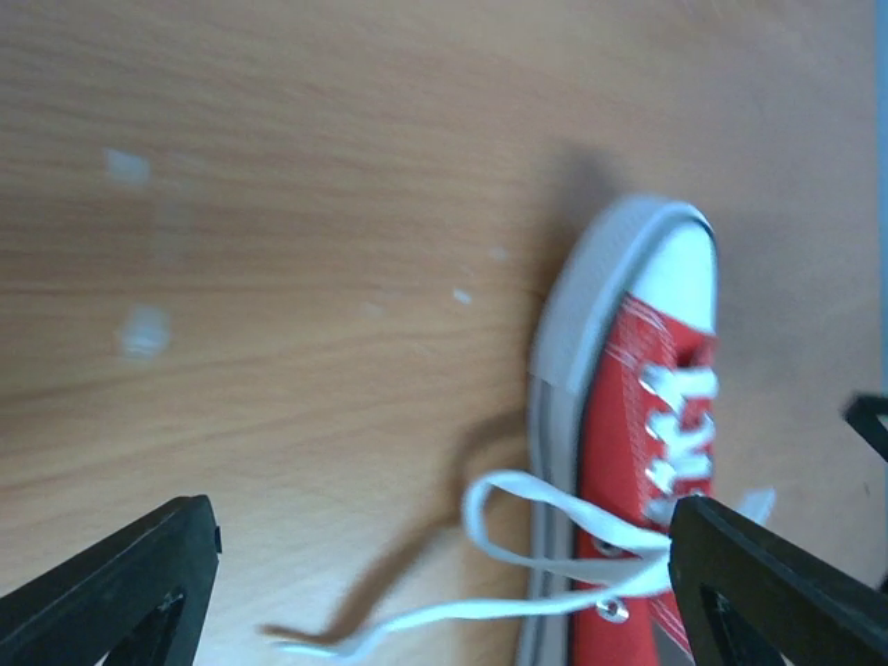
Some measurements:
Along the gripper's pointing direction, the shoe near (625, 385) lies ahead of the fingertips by 9.1 centimetres.
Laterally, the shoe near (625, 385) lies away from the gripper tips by 6.3 centimetres right.
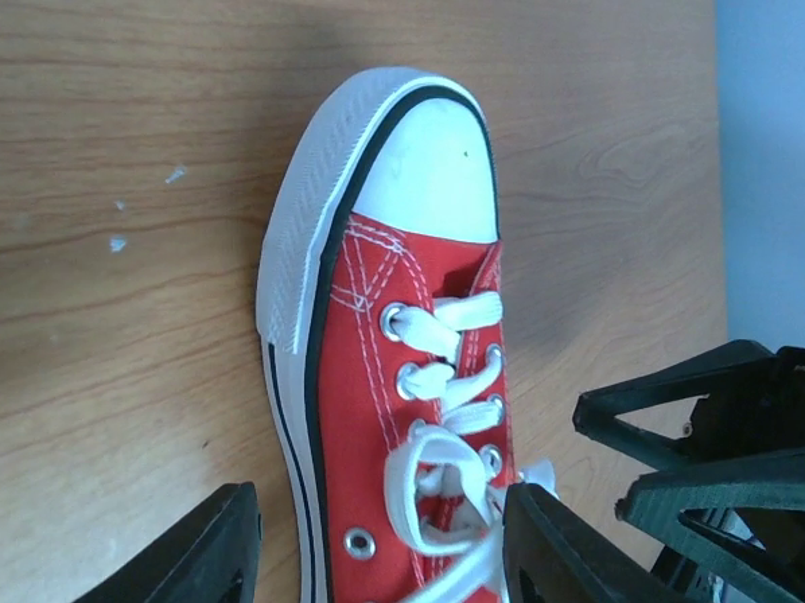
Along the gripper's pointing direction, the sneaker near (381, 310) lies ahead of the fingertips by 5.2 centimetres.
